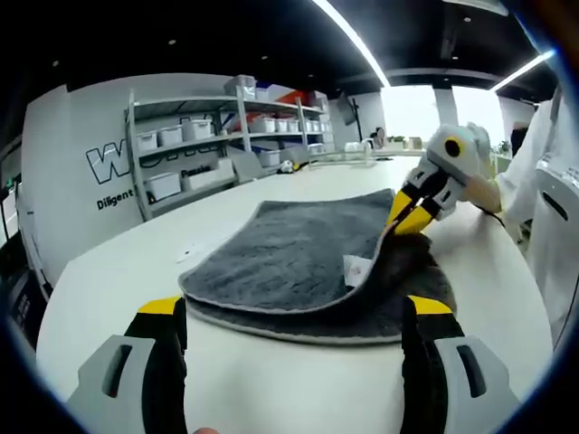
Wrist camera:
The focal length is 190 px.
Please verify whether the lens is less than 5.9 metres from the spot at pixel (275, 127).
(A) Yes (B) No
(A) Yes
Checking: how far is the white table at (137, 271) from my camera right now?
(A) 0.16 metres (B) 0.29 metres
(B) 0.29 metres
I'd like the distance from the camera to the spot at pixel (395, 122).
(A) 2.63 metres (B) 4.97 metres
(B) 4.97 metres
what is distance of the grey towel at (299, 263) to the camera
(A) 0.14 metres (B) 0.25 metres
(B) 0.25 metres
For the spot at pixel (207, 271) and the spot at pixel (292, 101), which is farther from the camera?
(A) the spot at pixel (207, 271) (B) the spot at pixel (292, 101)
(B) the spot at pixel (292, 101)
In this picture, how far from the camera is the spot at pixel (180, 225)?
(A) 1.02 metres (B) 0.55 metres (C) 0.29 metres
(B) 0.55 metres
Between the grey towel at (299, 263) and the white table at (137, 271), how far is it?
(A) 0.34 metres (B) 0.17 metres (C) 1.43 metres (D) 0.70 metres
(A) 0.34 metres
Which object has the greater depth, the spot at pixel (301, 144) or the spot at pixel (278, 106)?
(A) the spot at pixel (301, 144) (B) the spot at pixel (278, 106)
(A) the spot at pixel (301, 144)
